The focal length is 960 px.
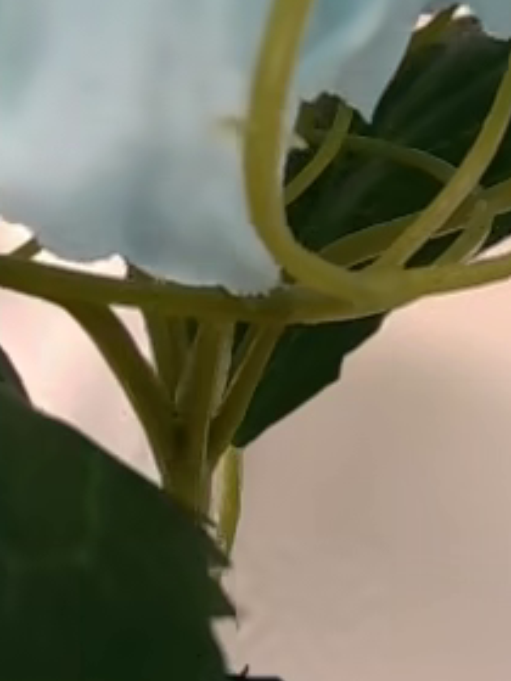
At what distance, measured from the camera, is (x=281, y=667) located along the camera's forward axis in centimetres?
30.2

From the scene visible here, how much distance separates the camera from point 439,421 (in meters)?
0.297

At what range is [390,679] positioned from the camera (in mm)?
301

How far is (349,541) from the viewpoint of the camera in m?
0.300

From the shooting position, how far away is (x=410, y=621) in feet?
0.983

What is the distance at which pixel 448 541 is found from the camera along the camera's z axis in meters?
0.298

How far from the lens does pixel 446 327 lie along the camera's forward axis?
29.5 cm
